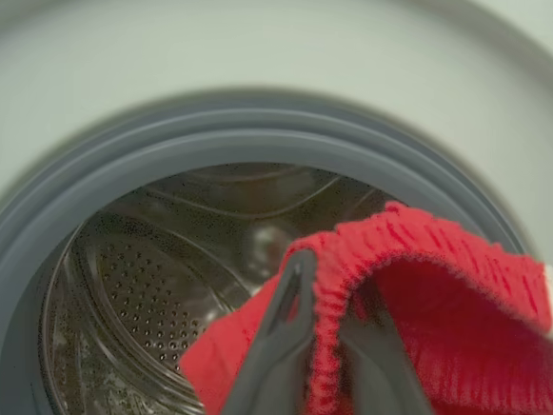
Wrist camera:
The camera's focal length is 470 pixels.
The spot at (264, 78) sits 0.205 metres from the camera.
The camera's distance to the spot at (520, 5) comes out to 0.186 metres.
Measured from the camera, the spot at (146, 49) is 0.201 metres away.
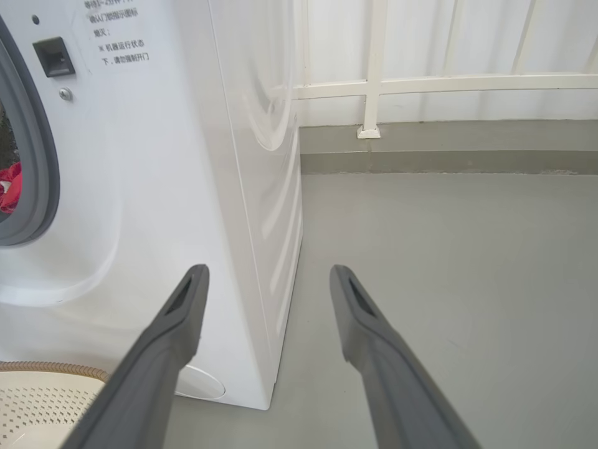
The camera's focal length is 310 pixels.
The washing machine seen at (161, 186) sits 0.188 metres from the camera.
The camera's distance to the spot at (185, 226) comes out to 0.205 metres.
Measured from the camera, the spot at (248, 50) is 0.232 metres away.
